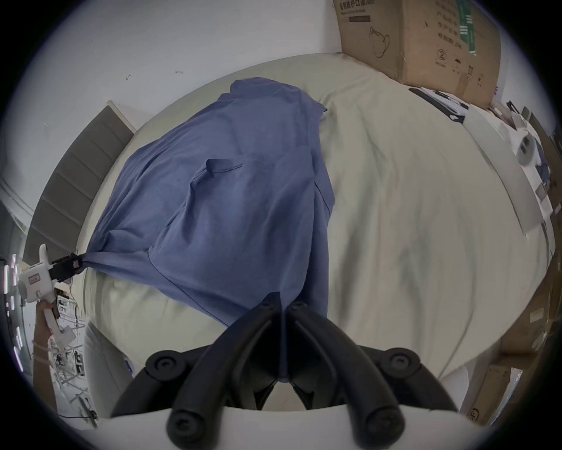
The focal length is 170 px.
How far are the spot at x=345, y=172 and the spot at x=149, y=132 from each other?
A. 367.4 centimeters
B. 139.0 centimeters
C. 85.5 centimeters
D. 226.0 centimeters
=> C
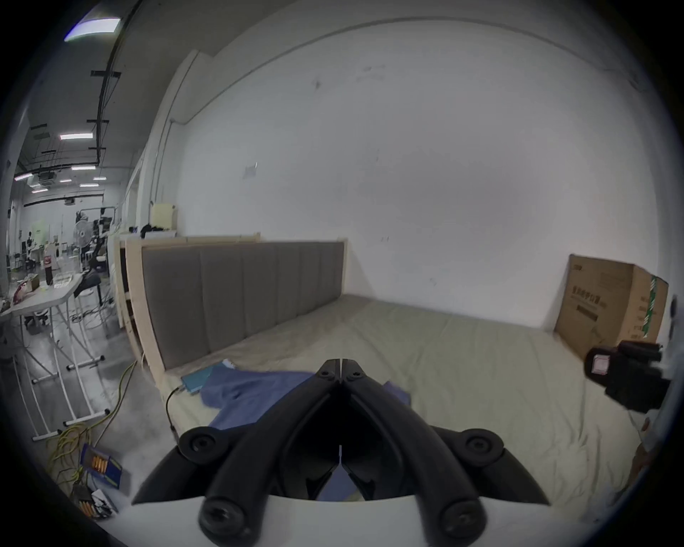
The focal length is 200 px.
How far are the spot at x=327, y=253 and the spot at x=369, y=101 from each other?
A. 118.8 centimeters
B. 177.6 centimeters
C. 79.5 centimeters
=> A
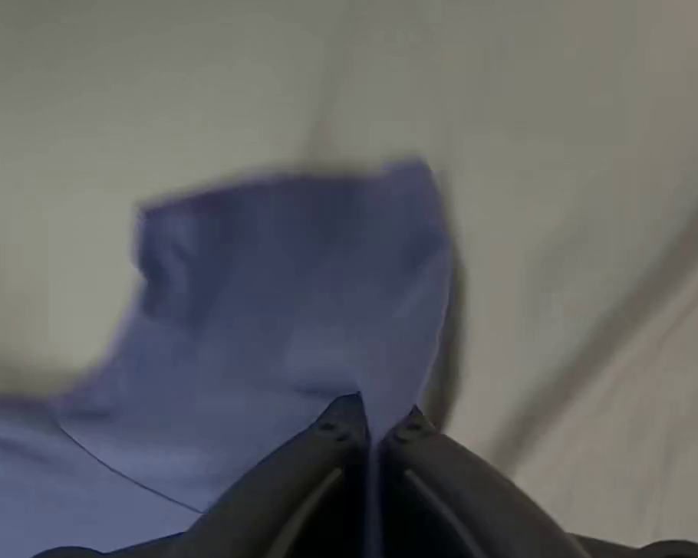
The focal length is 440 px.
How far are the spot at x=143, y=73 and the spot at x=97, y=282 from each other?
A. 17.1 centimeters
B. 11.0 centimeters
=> A
